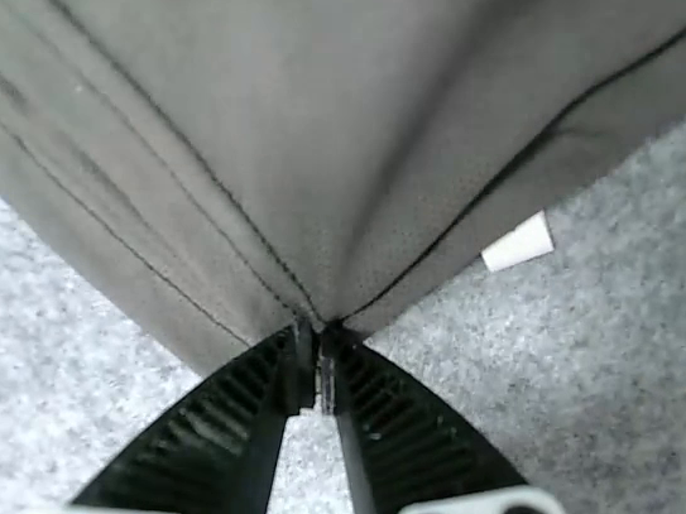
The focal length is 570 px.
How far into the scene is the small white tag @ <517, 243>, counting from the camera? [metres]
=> Somewhere near 0.118 metres.
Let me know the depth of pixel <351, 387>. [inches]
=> Roughly 5.2 inches.
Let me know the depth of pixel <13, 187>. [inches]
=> I'd say 4.8 inches.
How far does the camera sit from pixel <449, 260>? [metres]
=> Roughly 0.135 metres from the viewpoint.
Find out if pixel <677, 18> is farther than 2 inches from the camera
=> Yes
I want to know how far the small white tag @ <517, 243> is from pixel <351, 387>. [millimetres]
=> They're about 49 millimetres apart.
